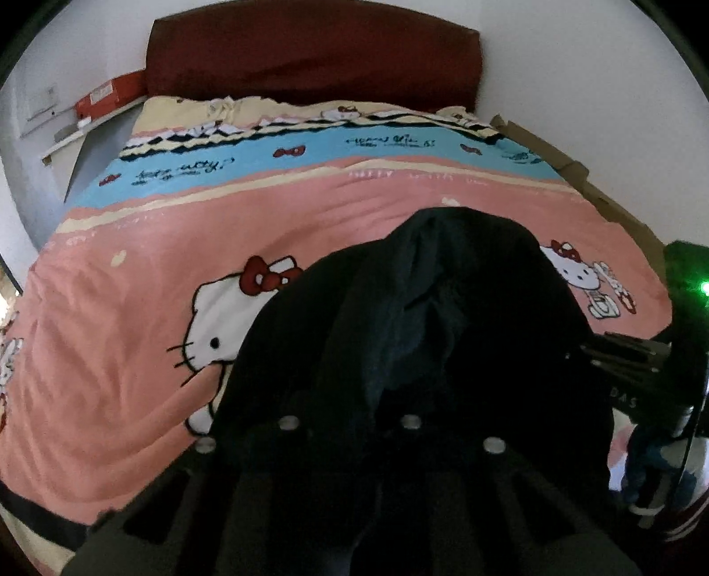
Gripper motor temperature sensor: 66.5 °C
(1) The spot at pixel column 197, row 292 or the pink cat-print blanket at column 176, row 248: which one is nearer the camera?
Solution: the spot at pixel column 197, row 292
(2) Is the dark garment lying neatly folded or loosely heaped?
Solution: Loosely heaped
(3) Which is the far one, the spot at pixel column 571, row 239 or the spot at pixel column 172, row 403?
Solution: the spot at pixel column 571, row 239
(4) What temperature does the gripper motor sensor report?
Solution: The gripper motor sensor reports a temperature of 66.5 °C.
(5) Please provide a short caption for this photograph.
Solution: Black cloth on a cartoon-print bed
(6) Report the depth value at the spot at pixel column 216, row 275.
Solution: about 27.5 cm
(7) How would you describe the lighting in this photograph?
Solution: Dim indoor lighting
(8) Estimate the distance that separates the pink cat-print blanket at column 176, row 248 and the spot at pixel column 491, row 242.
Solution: about 34.7 cm
